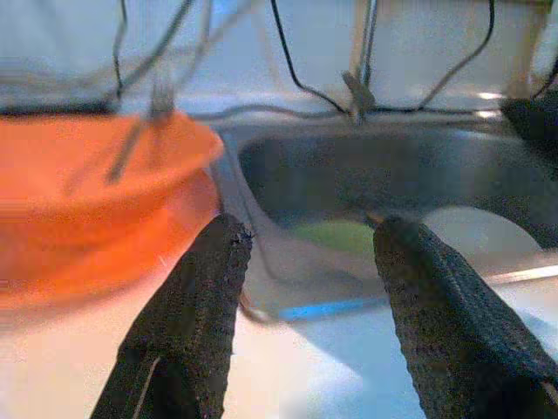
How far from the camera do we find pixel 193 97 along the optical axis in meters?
0.559

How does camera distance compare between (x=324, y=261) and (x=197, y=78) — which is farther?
(x=197, y=78)

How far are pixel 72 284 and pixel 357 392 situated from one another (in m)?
0.151

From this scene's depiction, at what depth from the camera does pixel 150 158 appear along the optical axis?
29.4 centimetres

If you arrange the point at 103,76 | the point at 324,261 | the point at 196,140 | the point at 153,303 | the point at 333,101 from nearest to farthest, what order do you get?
1. the point at 153,303
2. the point at 324,261
3. the point at 196,140
4. the point at 103,76
5. the point at 333,101

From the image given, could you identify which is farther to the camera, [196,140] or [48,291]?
[196,140]

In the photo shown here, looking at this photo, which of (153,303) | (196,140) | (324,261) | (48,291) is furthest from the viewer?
(196,140)

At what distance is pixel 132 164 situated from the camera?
0.950 feet

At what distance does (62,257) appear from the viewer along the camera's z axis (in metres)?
0.186

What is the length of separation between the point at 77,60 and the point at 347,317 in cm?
52.2

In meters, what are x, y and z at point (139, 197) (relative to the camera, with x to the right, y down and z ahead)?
(-0.076, -0.007, 0.186)

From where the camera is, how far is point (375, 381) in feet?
0.520

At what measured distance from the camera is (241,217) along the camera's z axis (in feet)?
0.934

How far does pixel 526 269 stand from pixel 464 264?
0.631ft

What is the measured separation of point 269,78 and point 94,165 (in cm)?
37.2

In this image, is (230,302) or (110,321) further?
(110,321)

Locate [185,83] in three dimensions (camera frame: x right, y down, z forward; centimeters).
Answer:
(-15.4, -19.9, 54.8)

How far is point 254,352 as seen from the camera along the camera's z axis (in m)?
0.169

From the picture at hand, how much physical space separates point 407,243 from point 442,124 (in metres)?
0.600

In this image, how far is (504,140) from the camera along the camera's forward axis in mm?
568

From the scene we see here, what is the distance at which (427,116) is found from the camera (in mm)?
648

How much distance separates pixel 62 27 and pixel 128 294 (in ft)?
1.509

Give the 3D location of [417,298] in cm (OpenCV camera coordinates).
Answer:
(2.9, 1.9, 7.6)
